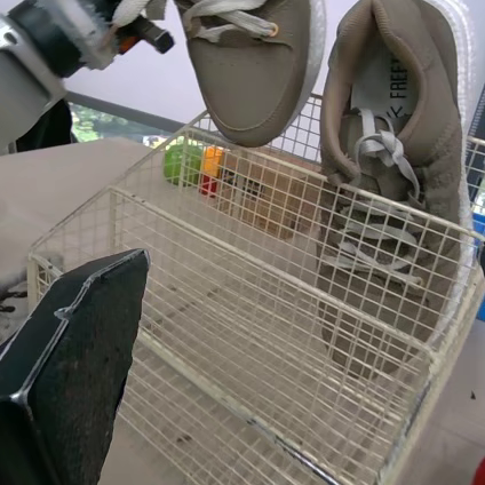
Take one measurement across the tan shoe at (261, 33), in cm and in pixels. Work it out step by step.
Real span: about 7.9 cm
Opposite edges: (189, 53), (324, 17)
Span in pixels = sqrt((324 - 189)^2 + (53 - 17)^2) = 140 px
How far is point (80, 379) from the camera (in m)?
0.067
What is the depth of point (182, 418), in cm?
29.5
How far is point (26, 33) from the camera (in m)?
0.222
